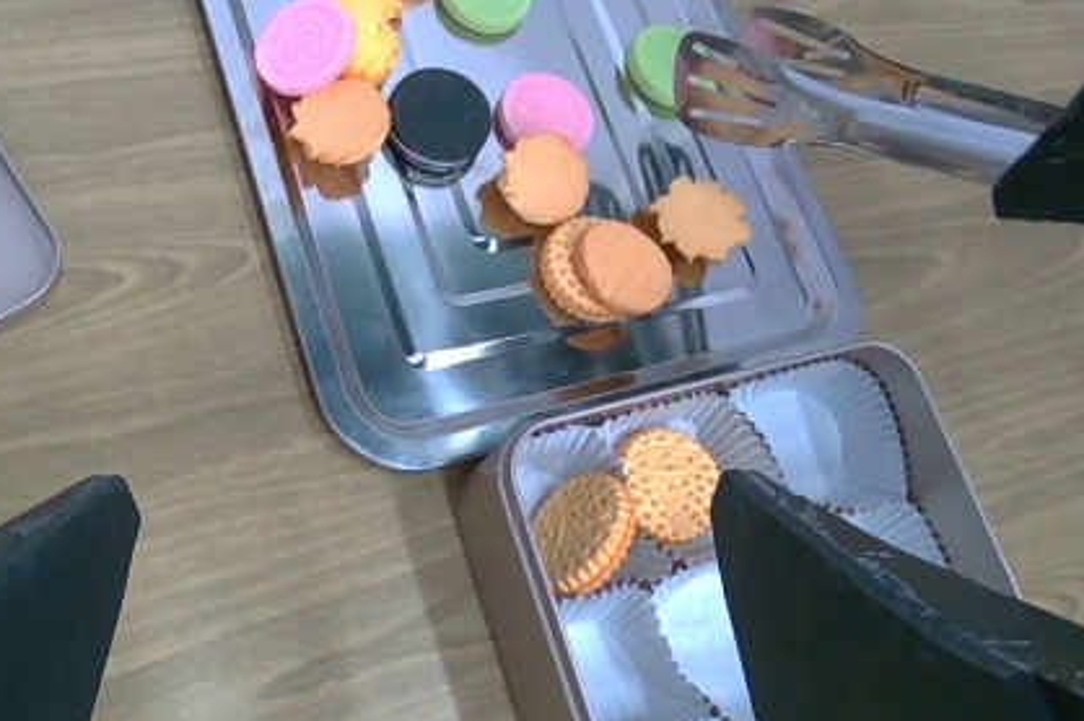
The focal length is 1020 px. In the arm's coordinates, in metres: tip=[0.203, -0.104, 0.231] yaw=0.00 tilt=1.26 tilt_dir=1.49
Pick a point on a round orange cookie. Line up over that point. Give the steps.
Round orange cookie: at (587, 525)
Going straight down, the gripper lands at: (264, 659)
Error right in the picture ≈ 0.110 m
Error up in the picture ≈ 0.046 m
Picture right, in the arm's axes = (cos(yaw), sin(yaw)) = (cos(0.00), sin(0.00)) = (1.000, 0.000)
Picture up, in the arm's axes = (-sin(yaw), cos(yaw)) = (0.000, 1.000)
Move = error right × picture right + error up × picture up = 0.110 × (1.000, 0.000) + 0.046 × (0.000, 1.000) = (0.110, 0.046) m
Target = tip + move = (0.203, -0.104) + (0.110, 0.046) = (0.313, -0.058) m
Distance to move = √(0.110² + 0.046²) = 0.119 m
Lined up before moving (within 0.02 m)? 0.119 ≥ 0.02, so no
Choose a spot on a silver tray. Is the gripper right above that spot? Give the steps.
Silver tray: at (431, 346)
Going straight down, the gripper lands at: (264, 659)
Error right in the picture ≈ 0.060 m
Error up in the picture ≈ 0.124 m
Picture right, in the arm's axes = (cos(yaw), sin(yaw)) = (cos(0.00), sin(0.00)) = (1.000, 0.000)
Picture up, in the arm's axes = (-sin(yaw), cos(yaw)) = (0.000, 1.000)
Move = error right × picture right + error up × picture up = 0.060 × (1.000, 0.000) + 0.124 × (0.000, 1.000) = (0.060, 0.124) m
Target = tip + move = (0.203, -0.104) + (0.060, 0.124) = (0.263, 0.020) m
Distance to move = √(0.060² + 0.124²) = 0.138 m
Lined up (within 0.02 m)? 0.138 ≥ 0.02, so no
